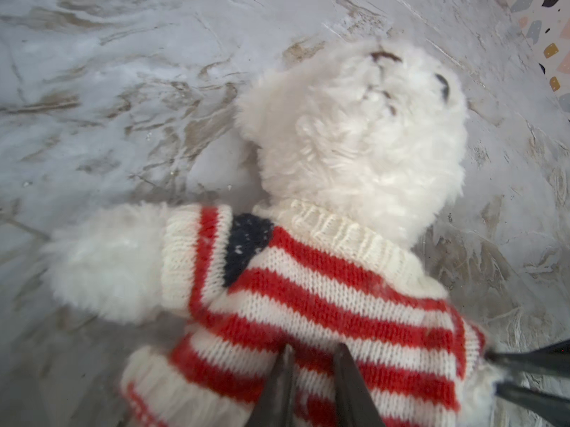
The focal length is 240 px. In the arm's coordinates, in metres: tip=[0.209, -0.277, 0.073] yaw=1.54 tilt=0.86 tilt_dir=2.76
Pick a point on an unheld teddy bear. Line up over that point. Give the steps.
Unheld teddy bear: at (304, 273)
Spot straight below the gripper: (311, 363)
Error right in the picture ≈ -0.006 m
Error up in the picture ≈ 0.031 m
Picture right, in the arm's axes = (cos(yaw), sin(yaw)) = (cos(1.54), sin(1.54)) = (0.031, 1.000)
Picture up, in the arm's axes = (-sin(yaw), cos(yaw)) = (-1.000, 0.031)
Move = error right × picture right + error up × picture up = -0.006 × (0.031, 1.000) + 0.031 × (-1.000, 0.031) = (-0.031, -0.005) m
Target = tip + move = (0.209, -0.277) + (-0.031, -0.005) = (0.178, -0.282) m
Distance to move = √((-0.031)² + (-0.005)²) = 0.031 m
Lined up before moving (within 0.02 m)? 0.031 ≥ 0.02, so no
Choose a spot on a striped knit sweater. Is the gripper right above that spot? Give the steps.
Striped knit sweater: at (278, 276)
Spot straight below the gripper: (311, 363)
Error right in the picture ≈ -0.016 m
Error up in the picture ≈ 0.030 m
Picture right, in the arm's axes = (cos(yaw), sin(yaw)) = (cos(1.54), sin(1.54)) = (0.031, 1.000)
Picture up, in the arm's axes = (-sin(yaw), cos(yaw)) = (-1.000, 0.031)
Move = error right × picture right + error up × picture up = -0.016 × (0.031, 1.000) + 0.030 × (-1.000, 0.031) = (-0.030, -0.015) m
Target = tip + move = (0.209, -0.277) + (-0.030, -0.015) = (0.179, -0.292) m
Distance to move = √((-0.030)² + (-0.015)²) = 0.034 m
Lined up (within 0.02 m)? 0.034 ≥ 0.02, so no
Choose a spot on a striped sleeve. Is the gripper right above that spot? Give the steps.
Striped sleeve: at (197, 227)
Spot straight below the gripper: (311, 363)
Error right in the picture ≈ -0.047 m
Error up in the picture ≈ 0.048 m
Picture right, in the arm's axes = (cos(yaw), sin(yaw)) = (cos(1.54), sin(1.54)) = (0.031, 1.000)
Picture up, in the arm's axes = (-sin(yaw), cos(yaw)) = (-1.000, 0.031)
Move = error right × picture right + error up × picture up = -0.047 × (0.031, 1.000) + 0.048 × (-1.000, 0.031) = (-0.049, -0.046) m
Target = tip + move = (0.209, -0.277) + (-0.049, -0.046) = (0.160, -0.323) m
Distance to move = √((-0.049)² + (-0.046)²) = 0.067 m
Lined up (within 0.02 m)? 0.067 ≥ 0.02, so no
